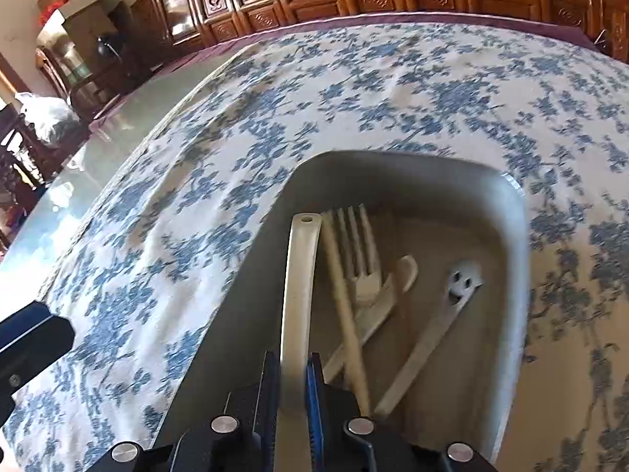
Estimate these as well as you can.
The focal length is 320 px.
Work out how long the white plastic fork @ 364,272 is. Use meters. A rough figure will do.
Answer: 0.06 m
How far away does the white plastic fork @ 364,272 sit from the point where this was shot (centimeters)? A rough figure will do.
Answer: 17 cm
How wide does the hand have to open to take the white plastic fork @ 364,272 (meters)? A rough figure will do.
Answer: 0.02 m
